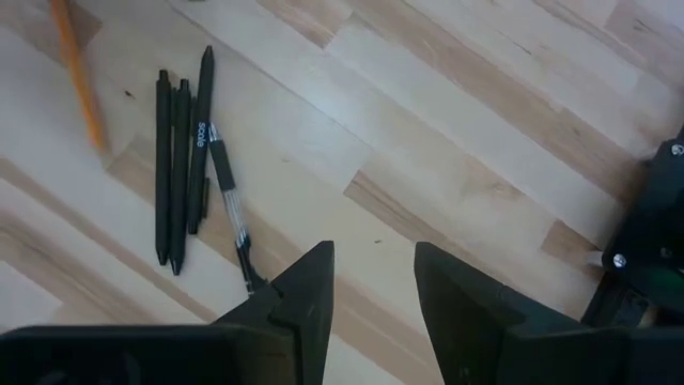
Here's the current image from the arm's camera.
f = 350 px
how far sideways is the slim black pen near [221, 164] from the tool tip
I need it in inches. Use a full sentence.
The TCP must translate sideways to align with the slim black pen near [221, 164], by 4.0 inches left.
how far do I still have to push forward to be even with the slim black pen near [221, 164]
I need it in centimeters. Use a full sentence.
Projected onto the approach axis, the distance from the fingertips to the slim black pen near [221, 164] comes to 15.3 centimeters.
